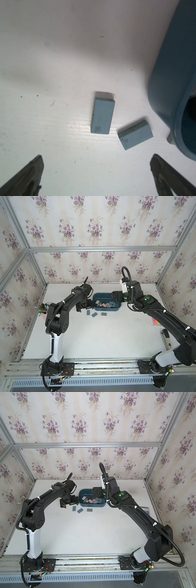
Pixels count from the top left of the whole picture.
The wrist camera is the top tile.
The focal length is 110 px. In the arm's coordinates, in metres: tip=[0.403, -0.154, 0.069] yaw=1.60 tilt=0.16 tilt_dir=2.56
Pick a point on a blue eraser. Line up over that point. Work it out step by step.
Blue eraser: at (102, 117)
Where the gripper would land: (94, 126)
Gap right in the image: about 0.010 m
Gap up in the image: about 0.012 m
Image right, in the arm's axes = (cos(yaw), sin(yaw)) = (cos(1.60), sin(1.60)) = (-0.029, 1.000)
Image up, in the arm's axes = (-sin(yaw), cos(yaw)) = (-1.000, -0.029)
Move = gap right * image right + gap up * image up = 0.010 * (-0.029, 1.000) + 0.012 * (-1.000, -0.029) = (-0.012, 0.010) m
Goal = tip + move = (0.403, -0.154) + (-0.012, 0.010) = (0.391, -0.144) m
Distance to move = sqrt((-0.012)^2 + 0.010^2) = 0.016 m
Lined up before moving (within 0.02 m)? 0.016 < 0.02, so yes
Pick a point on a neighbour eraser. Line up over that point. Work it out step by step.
Neighbour eraser: at (135, 134)
Where the gripper would land: (94, 126)
Gap right in the image: about 0.056 m
Gap up in the image: about -0.016 m
Image right, in the arm's axes = (cos(yaw), sin(yaw)) = (cos(1.60), sin(1.60)) = (-0.029, 1.000)
Image up, in the arm's axes = (-sin(yaw), cos(yaw)) = (-1.000, -0.029)
Move = gap right * image right + gap up * image up = 0.056 * (-0.029, 1.000) + (-0.016) * (-1.000, -0.029) = (0.014, 0.056) m
Goal = tip + move = (0.403, -0.154) + (0.014, 0.056) = (0.417, -0.098) m
Distance to move = sqrt(0.014^2 + 0.056^2) = 0.058 m
Lined up before moving (within 0.02 m)? 0.058 >= 0.02, so no
